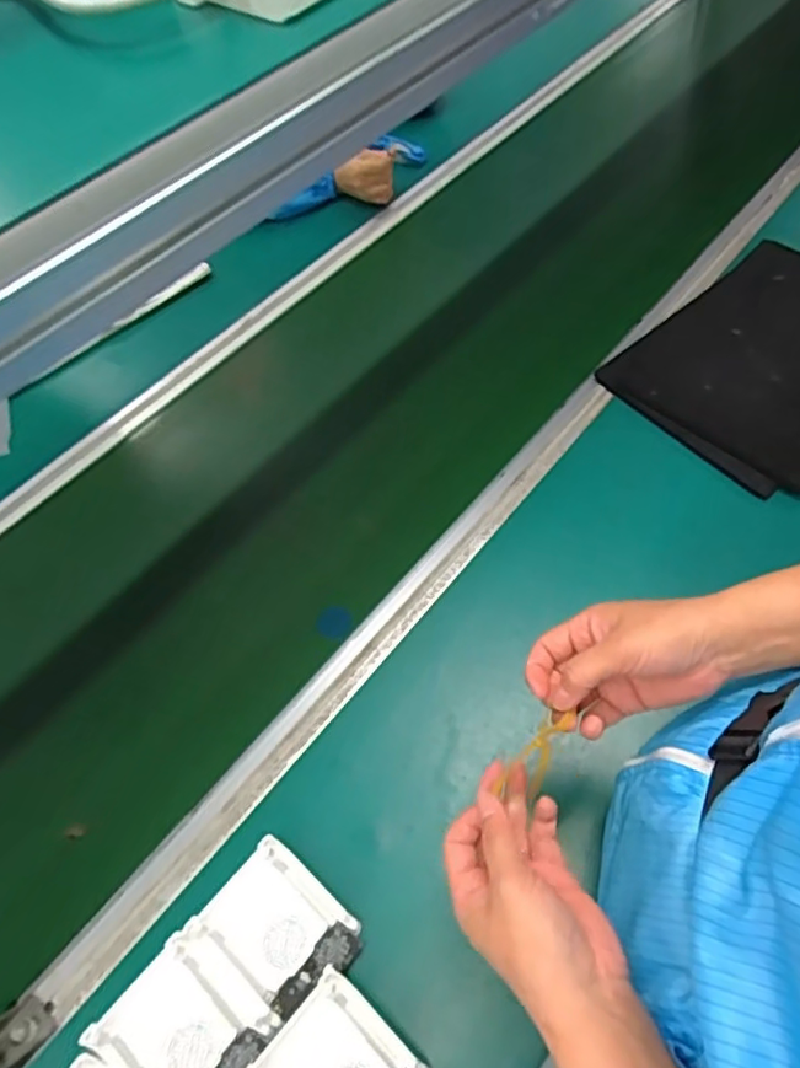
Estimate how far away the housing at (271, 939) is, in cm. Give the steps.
Opposite edges: (234, 872), (344, 969)
True size ≈ 11.4 cm
Size in the image = √((344 − 234)² + (969 − 872)²) = 147 px
Focal length ≈ 710 px
Depth = focal length × true size ÷ size in the image = 710 × 11.4 ÷ 147 = 55.1 cm
